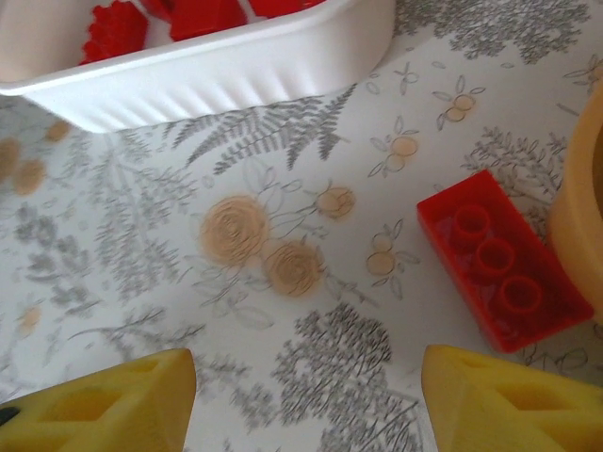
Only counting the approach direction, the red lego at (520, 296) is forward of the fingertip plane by 4 cm.
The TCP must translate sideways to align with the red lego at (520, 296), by 8 cm to the right.
